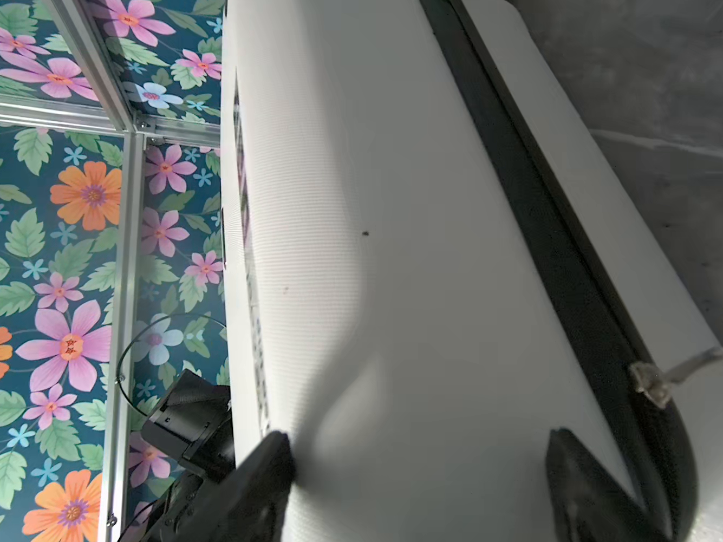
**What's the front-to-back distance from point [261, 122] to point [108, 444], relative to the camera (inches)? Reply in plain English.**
Point [108, 444] is farther from the camera than point [261, 122] by 23.3 inches.

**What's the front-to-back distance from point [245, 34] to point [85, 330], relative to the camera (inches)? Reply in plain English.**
Point [85, 330] is farther from the camera than point [245, 34] by 23.7 inches.

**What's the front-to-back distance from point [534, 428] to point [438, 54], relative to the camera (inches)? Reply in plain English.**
Point [438, 54] is farther from the camera than point [534, 428] by 1.7 inches.

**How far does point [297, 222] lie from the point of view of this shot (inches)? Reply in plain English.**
From the viewpoint of this photo, point [297, 222] is 4.2 inches away.

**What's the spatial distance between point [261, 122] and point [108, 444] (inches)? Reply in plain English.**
Point [108, 444] lies at a distance from point [261, 122] of about 30.5 inches.

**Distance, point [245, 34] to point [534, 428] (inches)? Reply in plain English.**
Measured in 3D, the distance from point [245, 34] to point [534, 428] is 6.1 inches.

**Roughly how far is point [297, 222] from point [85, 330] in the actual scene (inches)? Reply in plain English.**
The Euclidean distance from point [297, 222] to point [85, 330] measures 31.1 inches.

